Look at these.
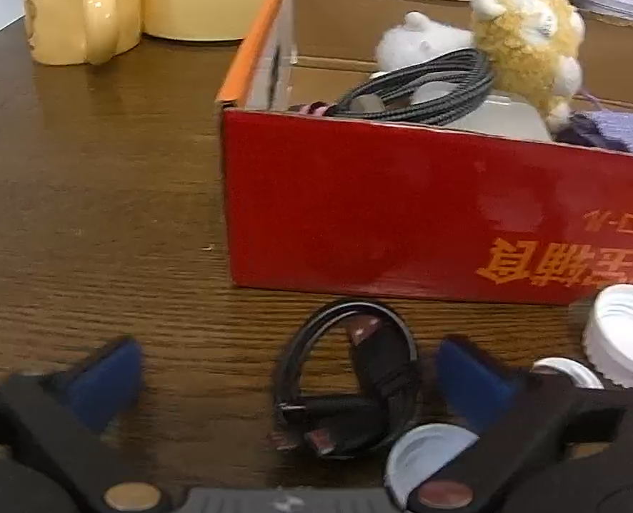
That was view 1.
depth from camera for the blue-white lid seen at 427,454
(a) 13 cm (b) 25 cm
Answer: a
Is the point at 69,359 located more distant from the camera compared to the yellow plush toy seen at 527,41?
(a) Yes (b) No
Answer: b
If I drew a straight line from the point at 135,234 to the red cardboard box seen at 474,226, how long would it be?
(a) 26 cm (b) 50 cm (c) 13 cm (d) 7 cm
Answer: c
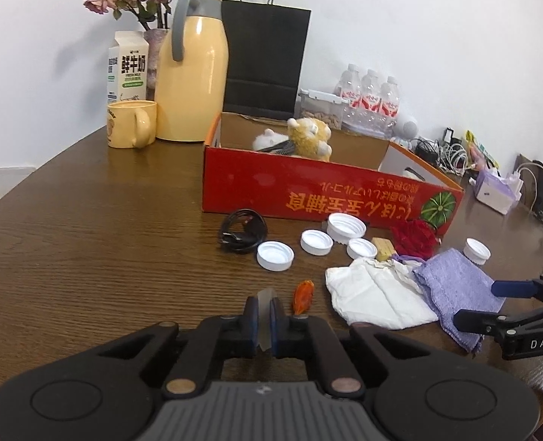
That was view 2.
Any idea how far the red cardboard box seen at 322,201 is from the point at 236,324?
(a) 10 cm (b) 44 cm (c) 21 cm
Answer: c
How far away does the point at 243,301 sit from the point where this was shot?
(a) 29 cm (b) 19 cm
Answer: b
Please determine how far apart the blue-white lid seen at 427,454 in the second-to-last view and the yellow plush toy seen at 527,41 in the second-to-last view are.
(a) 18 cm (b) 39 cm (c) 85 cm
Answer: a
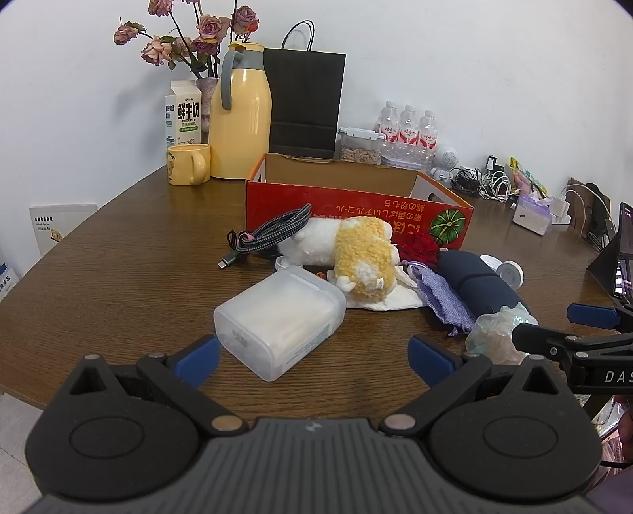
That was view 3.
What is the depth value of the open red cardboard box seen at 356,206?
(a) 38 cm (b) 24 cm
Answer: a
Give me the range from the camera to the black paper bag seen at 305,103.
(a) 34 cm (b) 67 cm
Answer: b
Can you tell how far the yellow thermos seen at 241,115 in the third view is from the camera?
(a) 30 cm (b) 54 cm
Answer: b
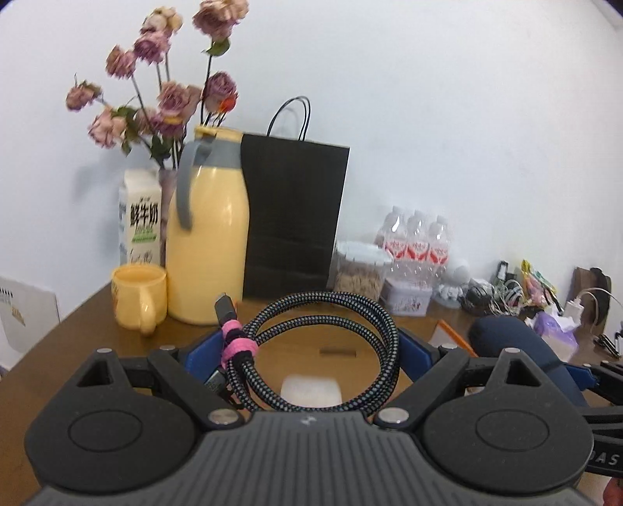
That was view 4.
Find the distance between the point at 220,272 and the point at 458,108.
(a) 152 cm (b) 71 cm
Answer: b
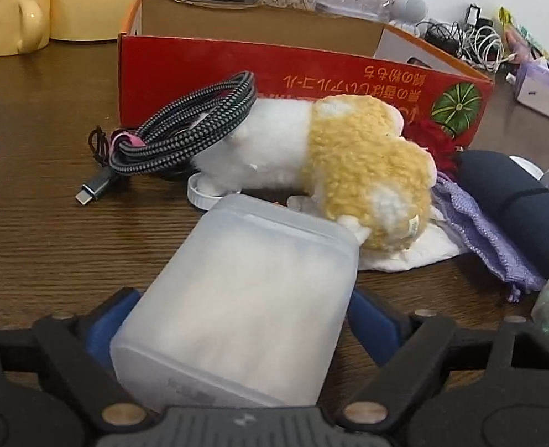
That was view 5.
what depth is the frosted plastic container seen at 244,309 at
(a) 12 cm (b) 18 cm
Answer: a
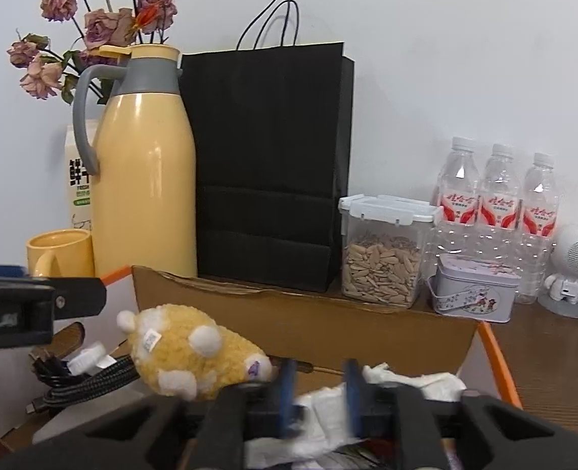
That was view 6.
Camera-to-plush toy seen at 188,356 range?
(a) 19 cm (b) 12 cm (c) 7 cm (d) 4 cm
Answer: a
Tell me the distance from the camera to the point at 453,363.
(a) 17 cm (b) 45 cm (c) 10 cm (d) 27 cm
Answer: d
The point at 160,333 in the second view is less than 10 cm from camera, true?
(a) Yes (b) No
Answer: a
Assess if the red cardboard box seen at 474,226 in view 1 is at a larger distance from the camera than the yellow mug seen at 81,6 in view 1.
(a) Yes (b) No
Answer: b
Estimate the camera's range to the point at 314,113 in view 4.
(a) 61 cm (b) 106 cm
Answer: a
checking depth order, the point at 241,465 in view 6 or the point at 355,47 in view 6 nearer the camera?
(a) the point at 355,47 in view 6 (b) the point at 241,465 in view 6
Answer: b
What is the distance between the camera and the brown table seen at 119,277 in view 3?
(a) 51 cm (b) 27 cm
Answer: b
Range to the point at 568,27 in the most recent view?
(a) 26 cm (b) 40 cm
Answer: b
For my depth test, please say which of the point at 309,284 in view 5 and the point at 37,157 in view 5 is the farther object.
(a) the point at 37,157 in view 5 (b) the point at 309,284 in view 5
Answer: a
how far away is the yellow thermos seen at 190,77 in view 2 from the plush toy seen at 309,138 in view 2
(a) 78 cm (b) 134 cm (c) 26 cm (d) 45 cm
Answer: c
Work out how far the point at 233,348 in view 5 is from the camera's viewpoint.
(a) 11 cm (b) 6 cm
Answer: a
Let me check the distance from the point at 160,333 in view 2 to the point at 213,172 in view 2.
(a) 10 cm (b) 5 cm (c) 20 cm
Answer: c
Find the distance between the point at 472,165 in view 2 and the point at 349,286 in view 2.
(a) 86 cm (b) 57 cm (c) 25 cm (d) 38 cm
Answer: a
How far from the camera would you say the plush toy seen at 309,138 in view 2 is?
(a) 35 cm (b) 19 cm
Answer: a
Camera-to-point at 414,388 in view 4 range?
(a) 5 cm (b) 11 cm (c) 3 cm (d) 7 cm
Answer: d
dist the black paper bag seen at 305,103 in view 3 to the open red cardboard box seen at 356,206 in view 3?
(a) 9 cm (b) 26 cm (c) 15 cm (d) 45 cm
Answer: d
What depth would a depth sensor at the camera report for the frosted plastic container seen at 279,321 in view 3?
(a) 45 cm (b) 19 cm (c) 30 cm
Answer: b
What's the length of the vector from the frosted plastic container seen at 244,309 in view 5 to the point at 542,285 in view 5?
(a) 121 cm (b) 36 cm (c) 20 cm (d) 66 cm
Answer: c
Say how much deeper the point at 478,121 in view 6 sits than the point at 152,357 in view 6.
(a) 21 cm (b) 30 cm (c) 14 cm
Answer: b
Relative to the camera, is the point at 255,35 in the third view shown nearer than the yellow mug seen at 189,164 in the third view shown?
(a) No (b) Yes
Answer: a
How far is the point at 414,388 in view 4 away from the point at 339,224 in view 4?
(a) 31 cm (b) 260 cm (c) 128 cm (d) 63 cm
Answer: d
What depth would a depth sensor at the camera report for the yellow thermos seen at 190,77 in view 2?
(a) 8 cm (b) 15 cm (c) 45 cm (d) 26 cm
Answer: c
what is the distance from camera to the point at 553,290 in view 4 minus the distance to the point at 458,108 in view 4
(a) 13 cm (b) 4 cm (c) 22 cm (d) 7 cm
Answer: a
